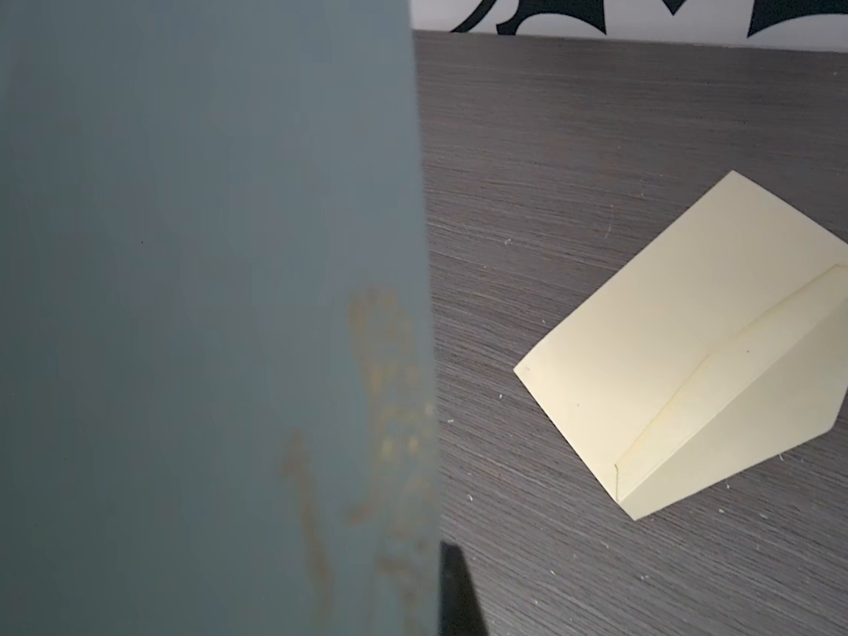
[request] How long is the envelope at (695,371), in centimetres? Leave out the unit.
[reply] 21.7
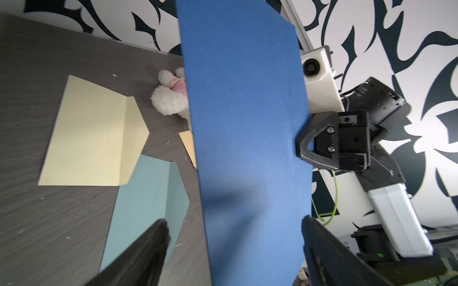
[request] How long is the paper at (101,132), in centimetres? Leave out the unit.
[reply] 21.6
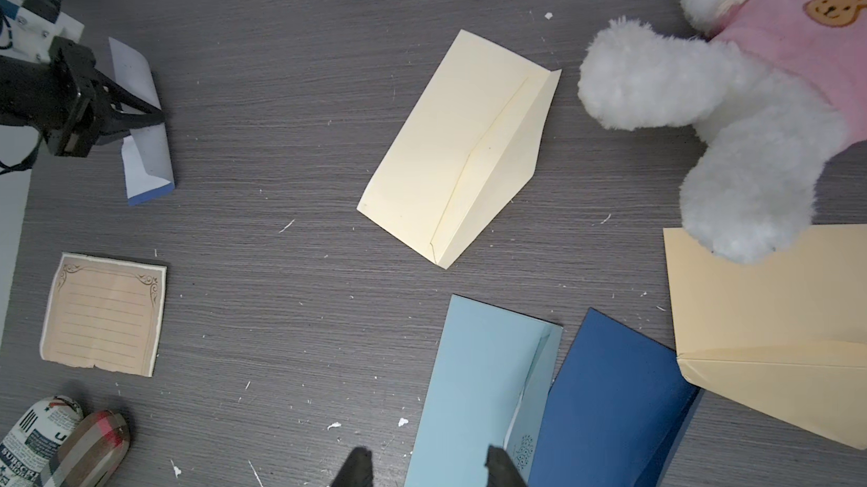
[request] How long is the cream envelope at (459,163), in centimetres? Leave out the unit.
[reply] 22.1
